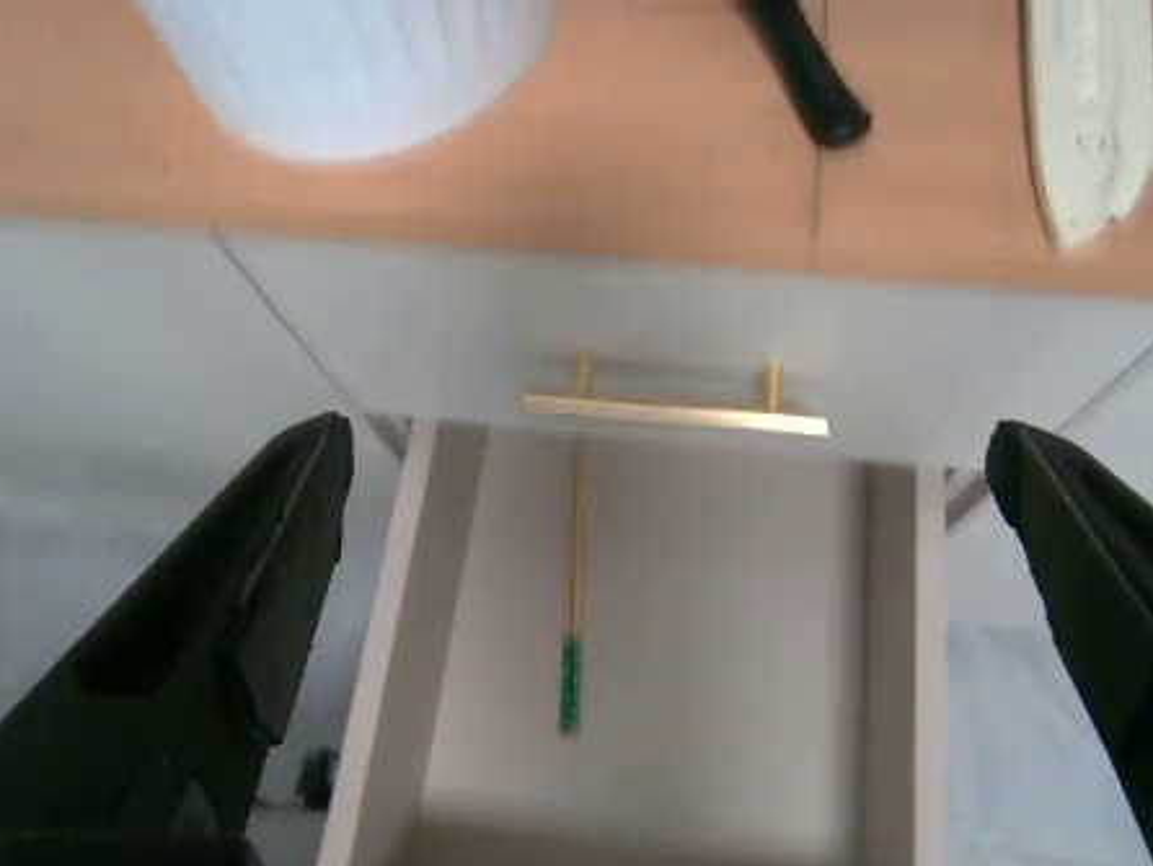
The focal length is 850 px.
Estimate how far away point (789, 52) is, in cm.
31.2
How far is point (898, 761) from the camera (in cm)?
53.4
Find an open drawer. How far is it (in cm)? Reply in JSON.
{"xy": [647, 699], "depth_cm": 64.4}
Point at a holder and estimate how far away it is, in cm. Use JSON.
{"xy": [347, 65], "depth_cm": 26.3}
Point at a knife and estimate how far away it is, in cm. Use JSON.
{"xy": [1089, 117], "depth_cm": 30.6}
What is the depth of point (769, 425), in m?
0.403
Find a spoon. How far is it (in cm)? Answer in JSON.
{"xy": [805, 73], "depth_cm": 30.7}
